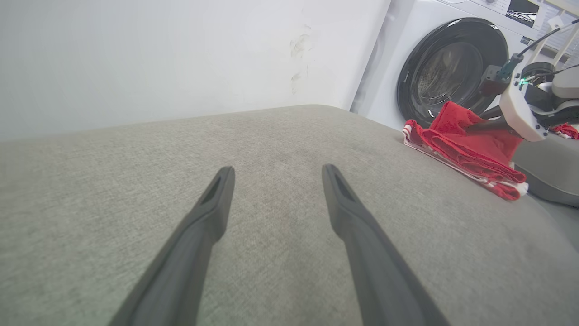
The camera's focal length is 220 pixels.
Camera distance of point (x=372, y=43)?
about 0.988 m

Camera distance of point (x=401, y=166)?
about 0.290 m

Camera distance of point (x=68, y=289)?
about 0.088 m

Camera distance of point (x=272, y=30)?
about 0.562 m

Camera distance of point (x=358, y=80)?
about 1.069 m

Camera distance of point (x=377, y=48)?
about 1.013 m

